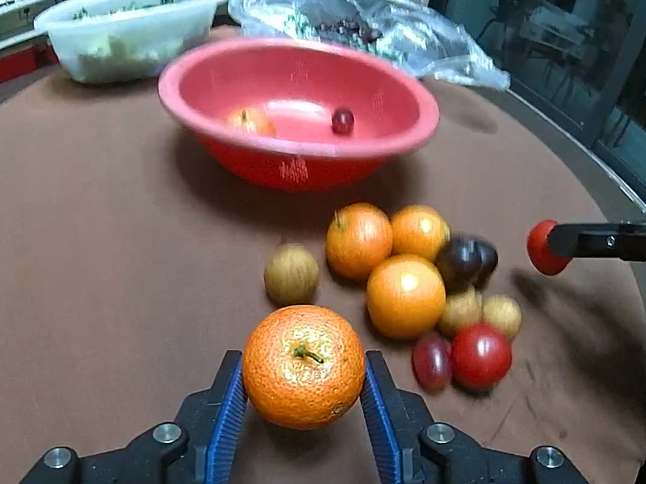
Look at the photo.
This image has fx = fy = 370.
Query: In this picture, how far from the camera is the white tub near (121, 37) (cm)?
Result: about 27.7 cm
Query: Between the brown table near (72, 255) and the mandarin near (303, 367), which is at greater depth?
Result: the brown table
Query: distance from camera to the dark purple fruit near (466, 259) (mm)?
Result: about 168 mm
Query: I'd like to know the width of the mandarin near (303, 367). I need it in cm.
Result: about 3.6 cm
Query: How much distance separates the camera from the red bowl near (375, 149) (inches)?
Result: about 7.4 in
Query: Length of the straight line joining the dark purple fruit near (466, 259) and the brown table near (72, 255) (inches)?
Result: about 8.4 in
